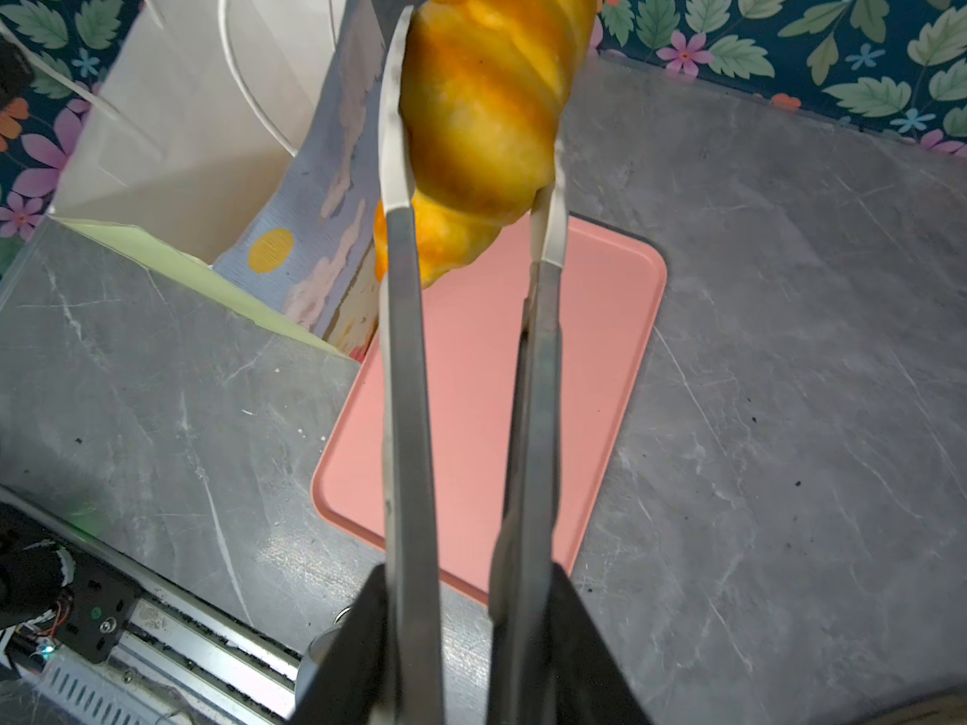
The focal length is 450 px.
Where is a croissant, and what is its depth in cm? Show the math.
Pixel: (498, 34)
Edge pixels: (401, 86), (557, 127)
Size in pixels = √((557 - 401)² + (127 - 86)²) = 161 px
Real size ≈ 4.5 cm
Depth = focal length × real size / size in pixels = 450 × 4.5 / 161 = 12.6 cm
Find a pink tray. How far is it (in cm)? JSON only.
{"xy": [614, 276], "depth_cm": 48.9}
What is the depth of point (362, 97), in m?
0.315
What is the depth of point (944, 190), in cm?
48.5
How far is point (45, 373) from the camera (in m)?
0.521
